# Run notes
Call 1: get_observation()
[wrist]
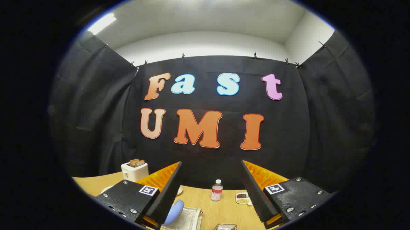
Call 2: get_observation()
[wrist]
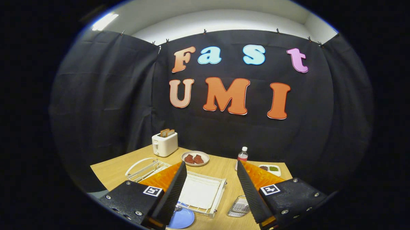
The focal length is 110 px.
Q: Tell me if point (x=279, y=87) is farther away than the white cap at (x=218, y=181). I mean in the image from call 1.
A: Yes.
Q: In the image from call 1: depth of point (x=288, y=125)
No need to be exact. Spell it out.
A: Sixty-five centimetres.
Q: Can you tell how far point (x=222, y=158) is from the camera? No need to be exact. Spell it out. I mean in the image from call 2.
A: Seventy-three centimetres.
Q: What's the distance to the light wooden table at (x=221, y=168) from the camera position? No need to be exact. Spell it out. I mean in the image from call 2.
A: Fifty-nine centimetres.
